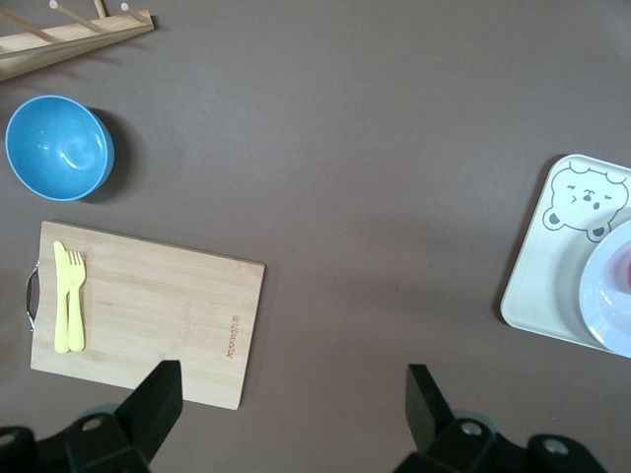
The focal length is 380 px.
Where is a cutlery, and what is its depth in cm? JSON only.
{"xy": [75, 268], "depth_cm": 55.2}
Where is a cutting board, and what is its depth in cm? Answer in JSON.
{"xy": [159, 301], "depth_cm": 56.3}
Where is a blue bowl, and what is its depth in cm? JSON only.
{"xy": [60, 148], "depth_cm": 52.3}
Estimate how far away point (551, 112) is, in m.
0.528
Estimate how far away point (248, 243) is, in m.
0.560
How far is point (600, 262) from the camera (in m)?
0.542
